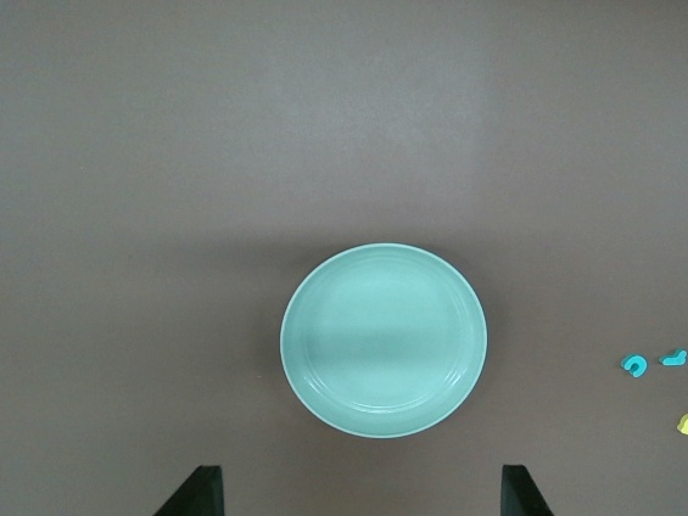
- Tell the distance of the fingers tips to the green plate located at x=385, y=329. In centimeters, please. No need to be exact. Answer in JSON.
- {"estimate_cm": 31}
